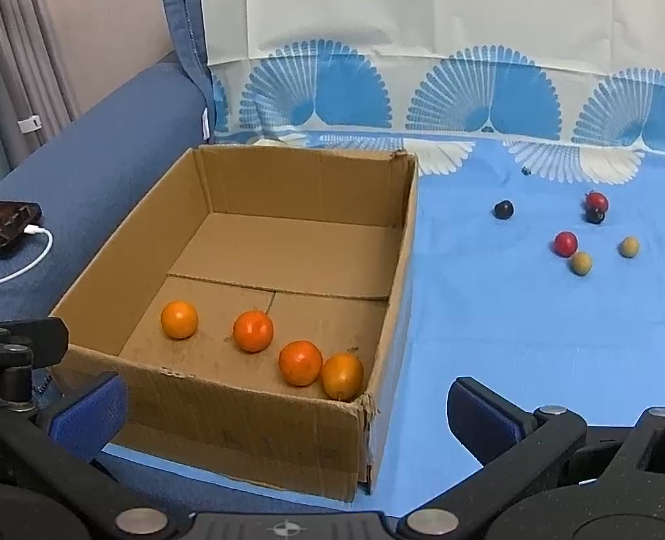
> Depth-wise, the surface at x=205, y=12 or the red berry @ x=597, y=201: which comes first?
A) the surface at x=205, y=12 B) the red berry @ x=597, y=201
B) the red berry @ x=597, y=201
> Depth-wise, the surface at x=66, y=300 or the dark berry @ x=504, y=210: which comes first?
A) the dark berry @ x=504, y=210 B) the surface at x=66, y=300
B) the surface at x=66, y=300
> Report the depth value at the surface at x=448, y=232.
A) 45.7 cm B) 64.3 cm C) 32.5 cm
B) 64.3 cm
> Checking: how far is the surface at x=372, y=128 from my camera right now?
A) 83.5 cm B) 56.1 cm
A) 83.5 cm
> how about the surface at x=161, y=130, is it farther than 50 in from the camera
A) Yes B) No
B) No
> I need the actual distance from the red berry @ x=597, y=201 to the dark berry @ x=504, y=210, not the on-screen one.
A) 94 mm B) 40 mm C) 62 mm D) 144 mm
D) 144 mm
